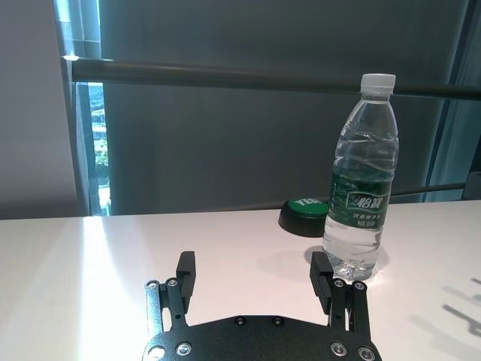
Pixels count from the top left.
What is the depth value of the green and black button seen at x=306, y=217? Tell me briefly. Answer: 0.431m or so.
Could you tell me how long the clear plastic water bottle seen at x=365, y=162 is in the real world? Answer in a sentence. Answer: It measures roughly 0.218m.
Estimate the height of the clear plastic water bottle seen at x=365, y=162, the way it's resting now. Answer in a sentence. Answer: I'd say 0.215m.
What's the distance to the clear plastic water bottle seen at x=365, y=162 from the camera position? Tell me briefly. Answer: Around 0.292m.
